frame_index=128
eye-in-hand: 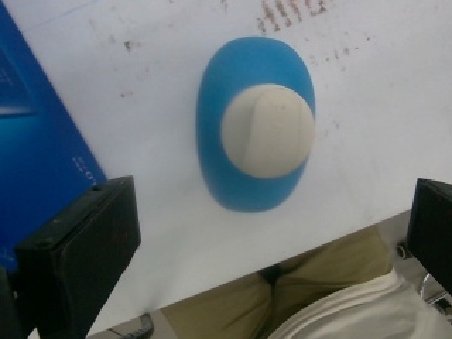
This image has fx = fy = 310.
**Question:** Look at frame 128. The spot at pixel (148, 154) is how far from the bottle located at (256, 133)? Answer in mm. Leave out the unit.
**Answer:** 218

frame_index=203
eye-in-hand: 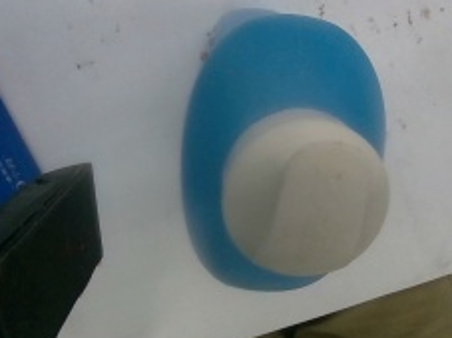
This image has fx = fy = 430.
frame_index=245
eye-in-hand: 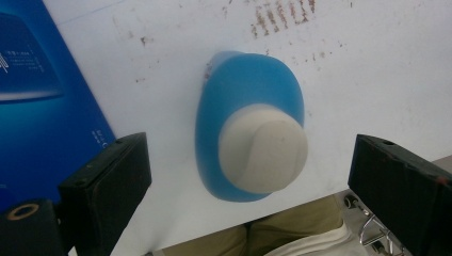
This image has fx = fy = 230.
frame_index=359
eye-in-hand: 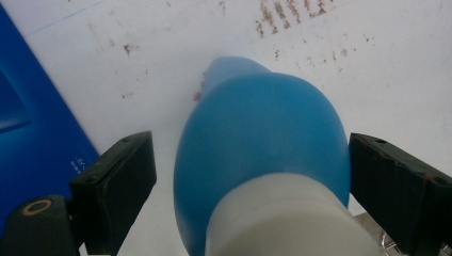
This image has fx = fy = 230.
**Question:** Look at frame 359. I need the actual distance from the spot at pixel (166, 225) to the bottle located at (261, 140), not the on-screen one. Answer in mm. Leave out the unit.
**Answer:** 240

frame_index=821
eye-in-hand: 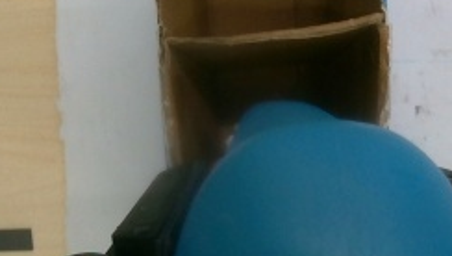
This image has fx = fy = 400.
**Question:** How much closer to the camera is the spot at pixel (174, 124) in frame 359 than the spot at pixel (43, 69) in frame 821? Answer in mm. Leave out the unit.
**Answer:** 154

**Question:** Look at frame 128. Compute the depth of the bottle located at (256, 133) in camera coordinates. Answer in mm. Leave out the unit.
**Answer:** 99

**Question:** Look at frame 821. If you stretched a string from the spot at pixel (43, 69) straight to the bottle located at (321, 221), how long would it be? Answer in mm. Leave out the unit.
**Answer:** 370

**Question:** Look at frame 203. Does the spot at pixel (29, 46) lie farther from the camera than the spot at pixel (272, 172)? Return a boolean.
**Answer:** True

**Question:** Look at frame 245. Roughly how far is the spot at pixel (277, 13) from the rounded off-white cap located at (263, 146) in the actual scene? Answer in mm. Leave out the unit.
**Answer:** 223

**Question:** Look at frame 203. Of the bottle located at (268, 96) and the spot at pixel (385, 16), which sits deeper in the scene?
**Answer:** spot at pixel (385, 16)

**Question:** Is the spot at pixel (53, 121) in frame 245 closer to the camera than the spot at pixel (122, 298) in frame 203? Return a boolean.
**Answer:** True

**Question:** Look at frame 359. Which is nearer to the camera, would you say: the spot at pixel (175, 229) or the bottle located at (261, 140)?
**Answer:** bottle located at (261, 140)

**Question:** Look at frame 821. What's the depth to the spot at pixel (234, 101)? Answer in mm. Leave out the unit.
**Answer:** 343

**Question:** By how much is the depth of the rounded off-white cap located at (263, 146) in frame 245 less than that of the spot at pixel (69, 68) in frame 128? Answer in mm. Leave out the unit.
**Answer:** 201

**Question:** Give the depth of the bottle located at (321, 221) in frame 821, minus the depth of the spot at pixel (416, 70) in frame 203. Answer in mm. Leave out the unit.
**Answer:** -205

